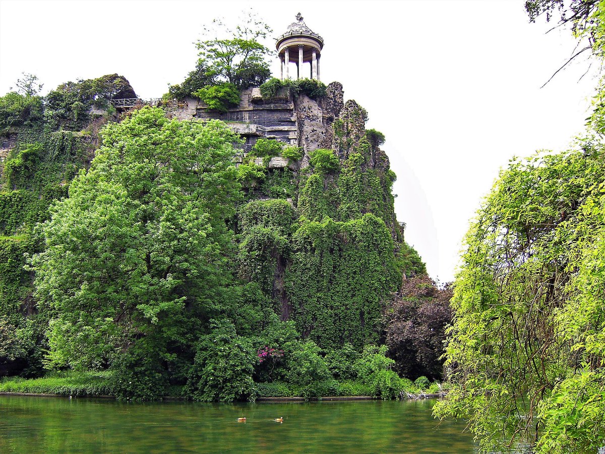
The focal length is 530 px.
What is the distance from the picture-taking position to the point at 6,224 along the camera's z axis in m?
34.2

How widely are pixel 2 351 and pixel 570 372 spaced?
27.9 metres

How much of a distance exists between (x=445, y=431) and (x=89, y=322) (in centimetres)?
1490

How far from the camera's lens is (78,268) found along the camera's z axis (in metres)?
22.5

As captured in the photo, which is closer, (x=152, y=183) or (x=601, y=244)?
(x=601, y=244)

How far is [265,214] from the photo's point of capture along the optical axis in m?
31.7

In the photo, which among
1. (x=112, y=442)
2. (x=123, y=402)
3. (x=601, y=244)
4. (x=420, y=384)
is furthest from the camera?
(x=420, y=384)

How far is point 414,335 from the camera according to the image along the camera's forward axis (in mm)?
27812

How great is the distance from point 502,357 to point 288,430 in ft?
24.4

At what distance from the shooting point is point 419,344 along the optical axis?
2767 centimetres

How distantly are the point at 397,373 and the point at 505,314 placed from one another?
1943cm

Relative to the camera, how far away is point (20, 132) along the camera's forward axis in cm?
3806

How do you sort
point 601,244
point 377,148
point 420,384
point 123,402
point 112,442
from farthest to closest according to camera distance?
1. point 377,148
2. point 420,384
3. point 123,402
4. point 112,442
5. point 601,244

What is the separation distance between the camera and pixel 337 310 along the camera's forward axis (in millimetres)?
30031

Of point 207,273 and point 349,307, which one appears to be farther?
point 349,307

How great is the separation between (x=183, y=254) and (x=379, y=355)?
1123 centimetres

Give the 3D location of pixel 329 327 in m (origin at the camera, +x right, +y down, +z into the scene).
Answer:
(1.50, 5.58, 29.61)

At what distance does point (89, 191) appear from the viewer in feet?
81.2

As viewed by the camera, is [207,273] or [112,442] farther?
[207,273]

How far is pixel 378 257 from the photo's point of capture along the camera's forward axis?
103ft

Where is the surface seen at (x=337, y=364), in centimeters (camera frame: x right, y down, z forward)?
(179, 715, 2764)

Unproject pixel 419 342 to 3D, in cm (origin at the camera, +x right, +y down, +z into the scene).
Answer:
(607, 597, 2764)

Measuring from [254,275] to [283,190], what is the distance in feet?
24.5
